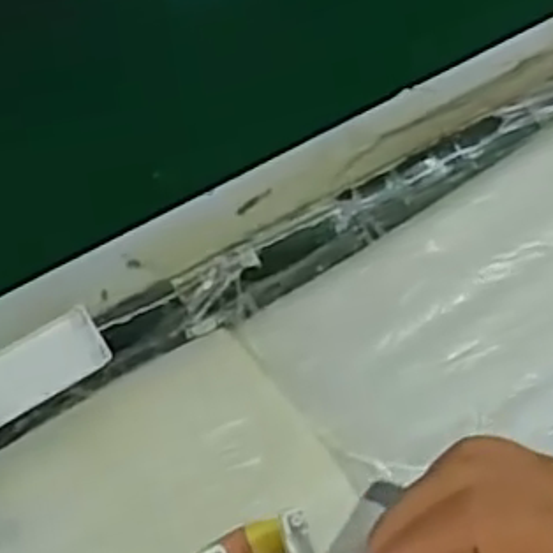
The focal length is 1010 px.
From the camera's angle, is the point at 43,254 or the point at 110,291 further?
the point at 43,254

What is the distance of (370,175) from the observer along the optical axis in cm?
64.4

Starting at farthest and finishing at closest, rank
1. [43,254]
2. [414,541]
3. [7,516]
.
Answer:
[43,254] > [7,516] > [414,541]

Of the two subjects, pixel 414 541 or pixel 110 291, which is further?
pixel 110 291

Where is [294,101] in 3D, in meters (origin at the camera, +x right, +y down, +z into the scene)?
(0.015, -0.144, 0.818)

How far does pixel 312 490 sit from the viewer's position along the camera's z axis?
553mm

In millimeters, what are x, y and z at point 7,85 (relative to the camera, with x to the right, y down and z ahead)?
(-228, -162, 844)

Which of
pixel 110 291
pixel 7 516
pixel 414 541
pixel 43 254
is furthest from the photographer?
pixel 43 254

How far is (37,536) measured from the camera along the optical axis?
0.56 m

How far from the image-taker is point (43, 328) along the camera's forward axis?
58.9 cm

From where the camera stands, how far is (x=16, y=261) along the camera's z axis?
788mm

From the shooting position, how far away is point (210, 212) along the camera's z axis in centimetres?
63.3

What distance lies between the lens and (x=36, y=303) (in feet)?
2.01

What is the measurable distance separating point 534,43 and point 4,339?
397mm

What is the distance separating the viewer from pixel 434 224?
62.7cm

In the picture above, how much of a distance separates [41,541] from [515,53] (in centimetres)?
43.3

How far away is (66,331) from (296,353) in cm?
13.6

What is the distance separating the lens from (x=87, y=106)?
33.64 inches

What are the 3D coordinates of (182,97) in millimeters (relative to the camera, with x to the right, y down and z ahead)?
(-80, -152, 850)

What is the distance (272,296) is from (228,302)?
27mm

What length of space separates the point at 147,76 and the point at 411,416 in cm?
40.9

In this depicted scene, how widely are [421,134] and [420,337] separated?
0.460 ft
